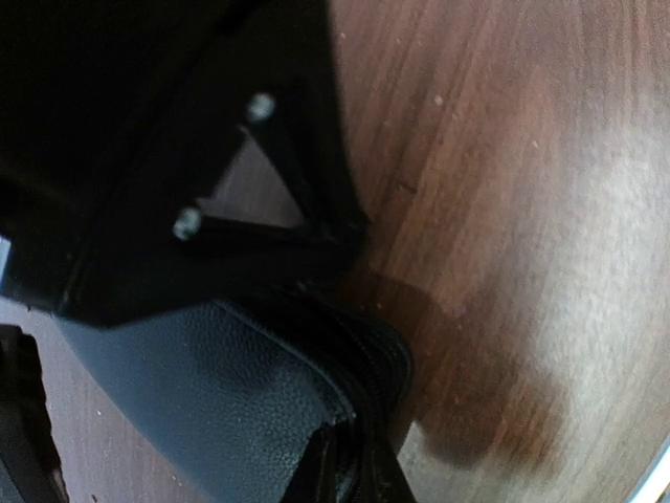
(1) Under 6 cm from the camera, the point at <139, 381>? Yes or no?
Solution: no
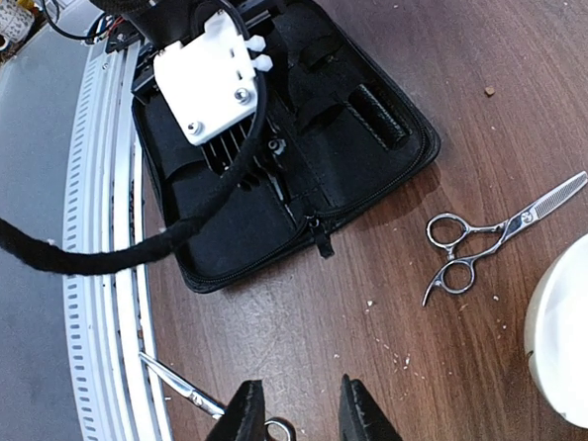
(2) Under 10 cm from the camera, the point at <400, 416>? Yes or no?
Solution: no
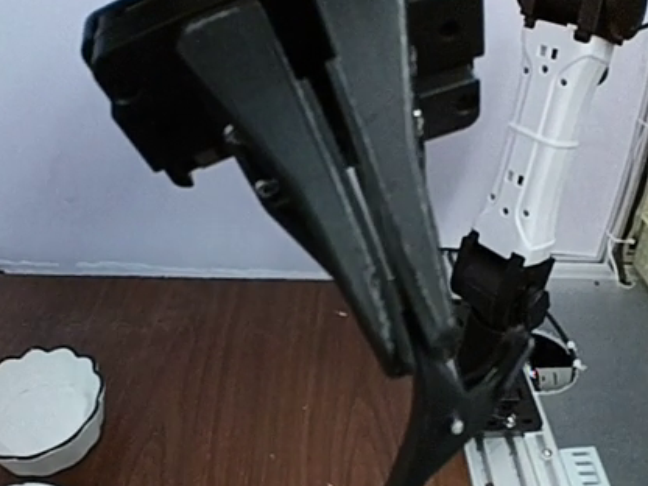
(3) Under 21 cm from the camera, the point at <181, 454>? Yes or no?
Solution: no
